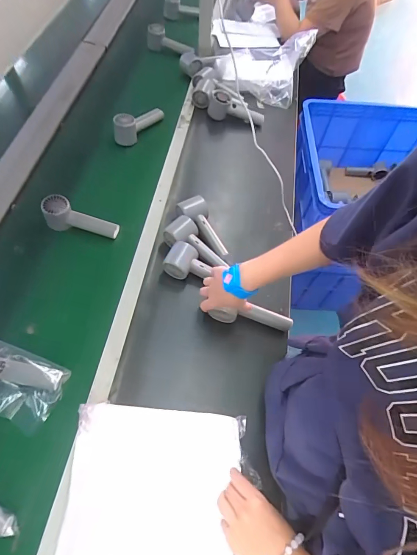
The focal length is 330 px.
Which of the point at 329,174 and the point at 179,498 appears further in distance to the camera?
the point at 329,174

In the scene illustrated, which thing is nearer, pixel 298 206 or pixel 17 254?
pixel 17 254

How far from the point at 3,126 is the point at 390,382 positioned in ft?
5.08

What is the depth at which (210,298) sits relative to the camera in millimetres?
572

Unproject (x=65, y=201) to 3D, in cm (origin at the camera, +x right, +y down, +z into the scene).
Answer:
(-29.4, -15.7, 67.7)

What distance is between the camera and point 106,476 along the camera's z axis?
0.50 meters

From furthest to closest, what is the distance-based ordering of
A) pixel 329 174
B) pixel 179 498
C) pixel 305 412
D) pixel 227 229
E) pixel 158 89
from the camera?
pixel 329 174 → pixel 158 89 → pixel 227 229 → pixel 179 498 → pixel 305 412

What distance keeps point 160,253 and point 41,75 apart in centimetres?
85.7

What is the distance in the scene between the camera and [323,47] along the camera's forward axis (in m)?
1.11

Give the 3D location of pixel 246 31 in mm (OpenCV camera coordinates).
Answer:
(134, -862, 1148)

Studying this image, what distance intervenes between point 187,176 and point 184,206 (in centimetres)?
14.3

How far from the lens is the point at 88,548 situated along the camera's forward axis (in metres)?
0.45

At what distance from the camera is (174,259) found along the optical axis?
635 millimetres

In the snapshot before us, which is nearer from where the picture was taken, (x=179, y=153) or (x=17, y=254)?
(x=17, y=254)

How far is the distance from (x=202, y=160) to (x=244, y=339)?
460 millimetres

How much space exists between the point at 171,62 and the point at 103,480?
1.16 m

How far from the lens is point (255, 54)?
3.149ft

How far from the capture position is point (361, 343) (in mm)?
311

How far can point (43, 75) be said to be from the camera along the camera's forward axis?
1.08 meters

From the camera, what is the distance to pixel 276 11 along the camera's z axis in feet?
3.88

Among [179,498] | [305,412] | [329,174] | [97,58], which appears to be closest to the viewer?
[305,412]

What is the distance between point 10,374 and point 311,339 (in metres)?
0.47

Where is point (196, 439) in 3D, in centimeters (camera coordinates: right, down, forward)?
(-1.9, 26.8, 54.3)
